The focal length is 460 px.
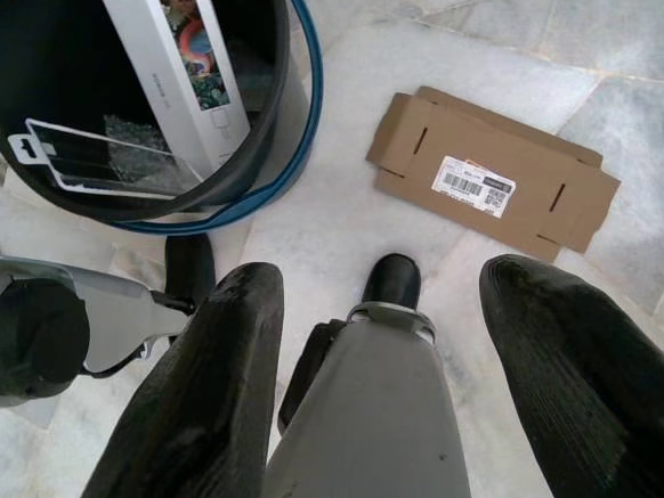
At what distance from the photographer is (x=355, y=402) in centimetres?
17.3

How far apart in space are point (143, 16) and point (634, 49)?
0.573 meters

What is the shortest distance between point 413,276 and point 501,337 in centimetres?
49.5

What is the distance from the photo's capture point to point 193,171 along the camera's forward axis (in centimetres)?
50.9

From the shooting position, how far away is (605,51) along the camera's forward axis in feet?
1.889

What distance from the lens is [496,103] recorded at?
578 mm

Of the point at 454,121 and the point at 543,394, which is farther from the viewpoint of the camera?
the point at 454,121

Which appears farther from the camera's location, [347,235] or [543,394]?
[347,235]

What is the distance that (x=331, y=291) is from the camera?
2.083 ft

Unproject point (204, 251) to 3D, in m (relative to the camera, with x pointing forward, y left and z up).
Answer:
(0.621, 0.172, -0.003)

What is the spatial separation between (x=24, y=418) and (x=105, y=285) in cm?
49.3

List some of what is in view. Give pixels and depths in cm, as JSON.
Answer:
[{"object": "flattened cardboard box", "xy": [494, 188], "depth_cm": 57.8}]

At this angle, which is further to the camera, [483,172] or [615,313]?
[483,172]

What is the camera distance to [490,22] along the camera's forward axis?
58.3cm

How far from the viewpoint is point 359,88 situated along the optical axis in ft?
1.960

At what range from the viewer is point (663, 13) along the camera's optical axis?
569 mm

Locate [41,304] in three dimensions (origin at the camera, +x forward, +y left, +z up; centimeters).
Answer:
(30.6, 19.4, -3.7)

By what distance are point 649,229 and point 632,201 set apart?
4.2 cm
